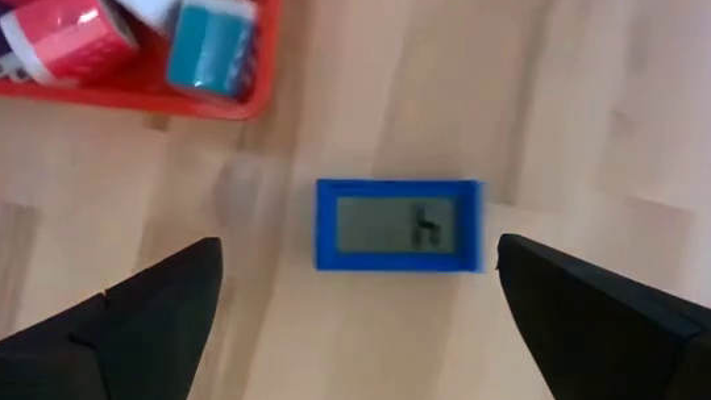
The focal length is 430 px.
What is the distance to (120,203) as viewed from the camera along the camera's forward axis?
17.7 centimetres

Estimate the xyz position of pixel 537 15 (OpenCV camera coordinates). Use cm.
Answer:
(7.7, -7.9, 18.4)

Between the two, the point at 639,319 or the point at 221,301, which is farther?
the point at 221,301

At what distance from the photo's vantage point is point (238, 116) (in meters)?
0.125

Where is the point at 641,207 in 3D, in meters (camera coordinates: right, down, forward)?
(0.119, 0.003, 0.185)

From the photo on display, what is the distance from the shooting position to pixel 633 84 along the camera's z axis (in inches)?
7.30

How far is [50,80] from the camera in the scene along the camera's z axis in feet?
0.477

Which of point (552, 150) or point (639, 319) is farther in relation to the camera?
point (552, 150)

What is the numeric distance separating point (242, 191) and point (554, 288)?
5.03 inches

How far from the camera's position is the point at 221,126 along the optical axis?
0.178 m

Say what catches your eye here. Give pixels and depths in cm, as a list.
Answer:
- grey display [398, 224]: 16.9 cm

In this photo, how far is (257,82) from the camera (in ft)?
0.438

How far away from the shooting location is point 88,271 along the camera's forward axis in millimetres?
177

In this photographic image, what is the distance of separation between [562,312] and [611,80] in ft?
0.459

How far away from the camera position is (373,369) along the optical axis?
18.2cm

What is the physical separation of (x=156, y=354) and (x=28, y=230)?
0.148 metres
